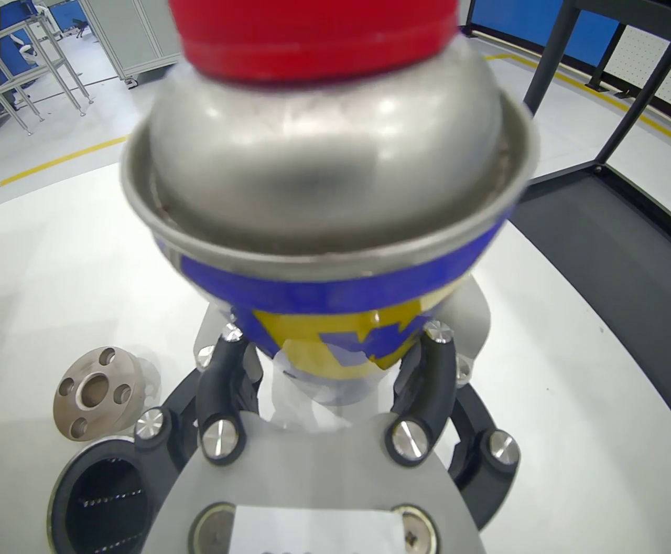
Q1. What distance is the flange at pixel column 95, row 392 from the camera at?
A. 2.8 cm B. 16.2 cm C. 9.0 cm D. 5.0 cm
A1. B. 16.2 cm

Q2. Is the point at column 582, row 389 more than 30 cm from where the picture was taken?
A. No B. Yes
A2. A. No

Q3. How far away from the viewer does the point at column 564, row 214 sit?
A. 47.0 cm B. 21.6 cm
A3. A. 47.0 cm

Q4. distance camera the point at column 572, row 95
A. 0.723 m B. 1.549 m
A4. B. 1.549 m

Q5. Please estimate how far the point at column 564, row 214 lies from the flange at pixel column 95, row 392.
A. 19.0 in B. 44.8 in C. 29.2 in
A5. C. 29.2 in

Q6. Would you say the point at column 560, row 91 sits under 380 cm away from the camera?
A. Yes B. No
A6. A. Yes

